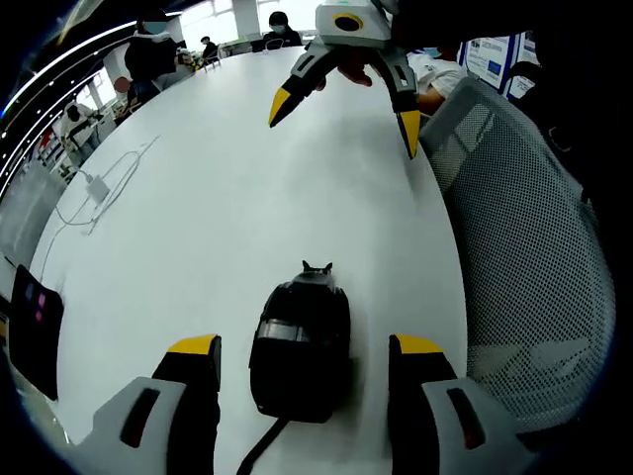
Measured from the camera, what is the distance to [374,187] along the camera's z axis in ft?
0.786

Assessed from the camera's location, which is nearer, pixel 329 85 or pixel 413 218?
pixel 413 218

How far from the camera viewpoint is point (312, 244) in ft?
0.667

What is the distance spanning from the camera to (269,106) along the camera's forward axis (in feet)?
1.238

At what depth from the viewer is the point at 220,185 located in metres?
0.253

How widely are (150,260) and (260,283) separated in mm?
149

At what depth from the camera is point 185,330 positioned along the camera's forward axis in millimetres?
158

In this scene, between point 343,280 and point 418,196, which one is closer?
point 343,280

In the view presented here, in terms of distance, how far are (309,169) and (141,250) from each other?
246mm

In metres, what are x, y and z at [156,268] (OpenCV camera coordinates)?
(-0.179, 0.031, 0.192)

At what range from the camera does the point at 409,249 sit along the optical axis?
0.643 ft

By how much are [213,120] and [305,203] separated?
34.0 centimetres

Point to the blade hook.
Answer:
(316,266)

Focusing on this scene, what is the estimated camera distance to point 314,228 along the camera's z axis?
212 millimetres

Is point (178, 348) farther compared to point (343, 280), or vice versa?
point (343, 280)

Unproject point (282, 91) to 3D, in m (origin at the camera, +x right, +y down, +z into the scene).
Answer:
(-0.034, -0.171, 0.194)

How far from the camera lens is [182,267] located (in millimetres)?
192

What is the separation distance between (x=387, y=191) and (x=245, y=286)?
19.0cm

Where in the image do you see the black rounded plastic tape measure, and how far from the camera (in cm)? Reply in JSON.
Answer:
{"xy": [302, 341], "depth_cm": 7.1}
